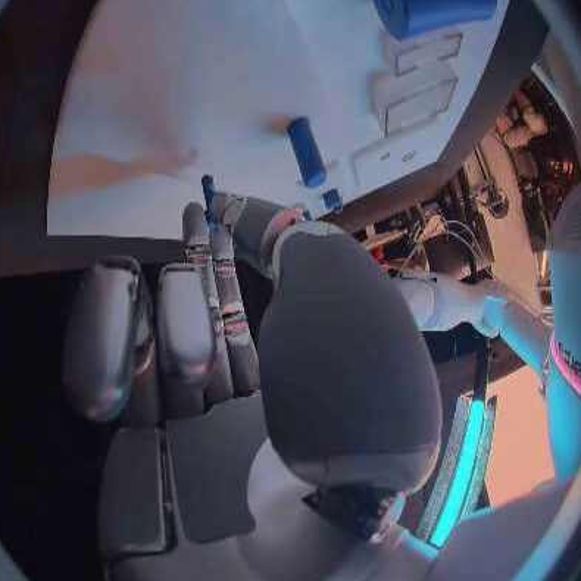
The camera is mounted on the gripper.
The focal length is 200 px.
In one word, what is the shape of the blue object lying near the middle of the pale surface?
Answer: Cylindrical
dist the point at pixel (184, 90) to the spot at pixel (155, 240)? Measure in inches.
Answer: 8
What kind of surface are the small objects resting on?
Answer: The small objects are resting on a smooth, pale tabletop.
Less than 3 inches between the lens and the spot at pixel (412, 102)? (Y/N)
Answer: N.
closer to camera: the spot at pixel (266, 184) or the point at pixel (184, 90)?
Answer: point at pixel (184, 90)
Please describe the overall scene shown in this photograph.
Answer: A grey and white robotic hand reaches towards a pale work surface, holding a small blue item between its fingertips. Several blue objects and some clear, box-like items are on the surface. A glowing cyan light strip and a cluttered background with cables are visible to the right.
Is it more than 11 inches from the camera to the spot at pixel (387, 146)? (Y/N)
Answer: N.
